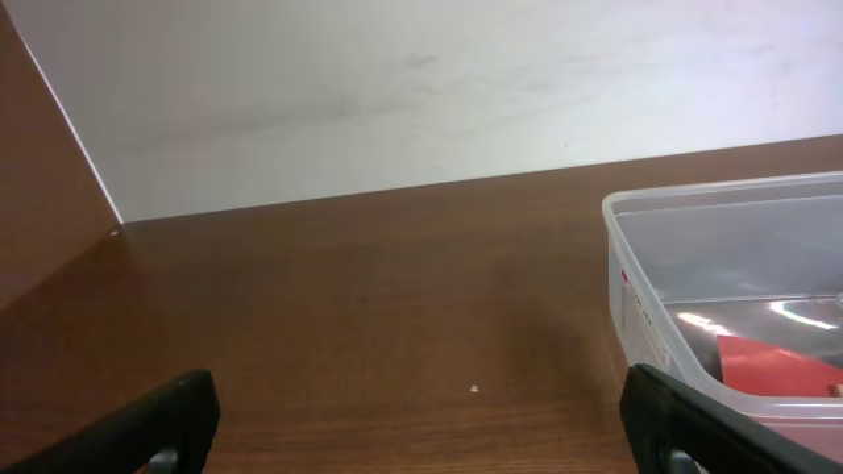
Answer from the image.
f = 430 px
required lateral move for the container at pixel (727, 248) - Right.
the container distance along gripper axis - 207 millimeters.
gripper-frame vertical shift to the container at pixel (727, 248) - 72 millimeters down.
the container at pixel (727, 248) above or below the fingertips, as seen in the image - Above.
